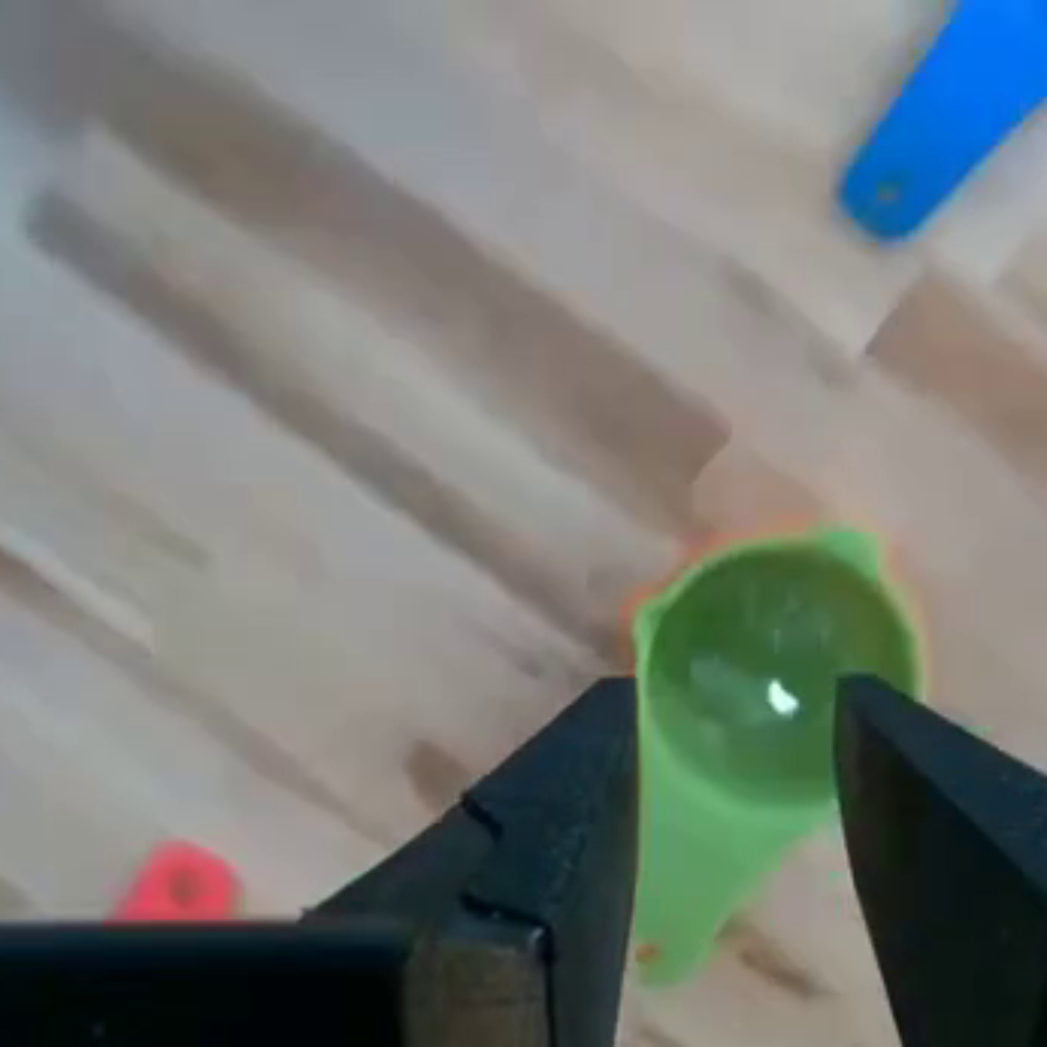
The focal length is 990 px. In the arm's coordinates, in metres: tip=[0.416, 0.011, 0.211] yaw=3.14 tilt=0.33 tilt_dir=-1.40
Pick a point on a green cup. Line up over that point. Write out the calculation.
Green cup: pixel (773, 655)
Going straight down, the gripper lands at: (728, 590)
Gap right in the picture ~ 0.014 m
Gap up in the picture ~ -0.020 m
Picture right, in the arm's axes = (cos(yaw), sin(yaw)) = (cos(3.14), sin(3.14)) = (-1.000, 0.002)
Picture up, in the arm's axes = (-sin(yaw), cos(yaw)) = (-0.002, -1.000)
Move = gap right * picture right + gap up * picture up = 0.014 * (-1.000, 0.002) + (-0.020) * (-0.002, -1.000) = (-0.014, 0.020) m
New position = tip + move = (0.416, 0.011) + (-0.014, 0.020) = (0.402, 0.031) m
Length of the move = sqrt((-0.014)**2 + 0.020**2) = 0.024 m
Lined up before the move (within 0.02 m)? 0.024 >= 0.02, so no
